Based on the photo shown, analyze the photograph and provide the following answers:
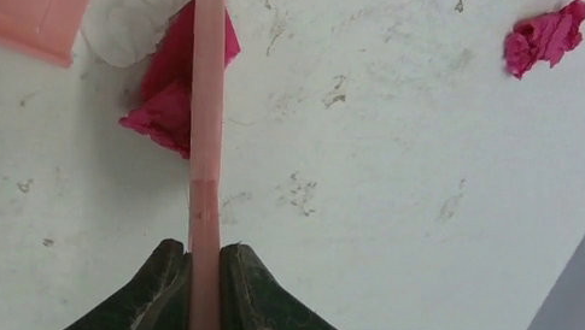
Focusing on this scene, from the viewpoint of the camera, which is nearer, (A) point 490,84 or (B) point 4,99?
(B) point 4,99

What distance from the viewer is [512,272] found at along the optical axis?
1.712 ft

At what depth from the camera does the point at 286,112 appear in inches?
12.29

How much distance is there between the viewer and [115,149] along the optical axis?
267 mm

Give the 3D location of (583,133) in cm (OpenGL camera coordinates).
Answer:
(23.6, 2.6, -46.9)

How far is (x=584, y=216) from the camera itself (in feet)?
1.75

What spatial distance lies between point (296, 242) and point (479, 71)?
0.17 m

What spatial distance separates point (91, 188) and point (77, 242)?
0.114 feet

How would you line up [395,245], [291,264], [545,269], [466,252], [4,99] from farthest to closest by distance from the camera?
[545,269], [466,252], [395,245], [291,264], [4,99]

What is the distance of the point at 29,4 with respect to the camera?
21.8cm

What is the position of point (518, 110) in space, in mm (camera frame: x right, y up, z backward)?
(164, 40, -415)

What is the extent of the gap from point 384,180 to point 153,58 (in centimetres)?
19.3

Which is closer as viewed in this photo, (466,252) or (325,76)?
(325,76)

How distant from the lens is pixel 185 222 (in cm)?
31.0

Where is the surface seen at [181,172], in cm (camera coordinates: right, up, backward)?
(-6.4, -0.4, -29.4)

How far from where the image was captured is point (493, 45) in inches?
14.64

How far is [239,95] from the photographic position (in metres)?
0.29

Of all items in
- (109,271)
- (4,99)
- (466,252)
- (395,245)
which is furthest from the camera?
(466,252)

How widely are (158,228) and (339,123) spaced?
0.423 feet

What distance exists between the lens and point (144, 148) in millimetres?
276

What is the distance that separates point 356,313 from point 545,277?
233 millimetres

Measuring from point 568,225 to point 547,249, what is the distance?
1.16 inches

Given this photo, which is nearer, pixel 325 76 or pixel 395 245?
pixel 325 76
